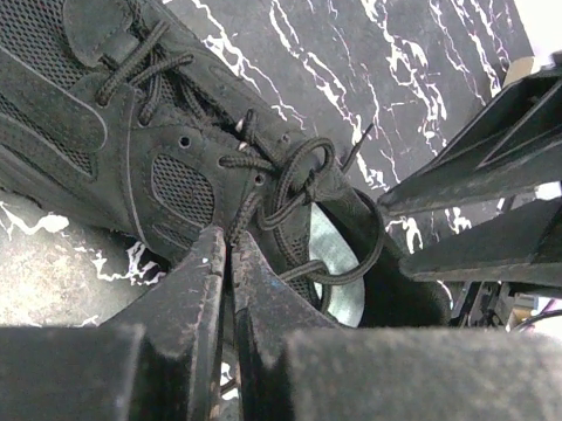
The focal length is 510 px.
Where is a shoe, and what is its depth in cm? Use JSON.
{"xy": [59, 76], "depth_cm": 16.8}
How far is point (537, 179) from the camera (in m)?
0.160
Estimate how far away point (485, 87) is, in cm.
50.8
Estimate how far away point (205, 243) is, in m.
0.126
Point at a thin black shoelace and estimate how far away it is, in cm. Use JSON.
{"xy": [300, 192], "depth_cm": 18.4}
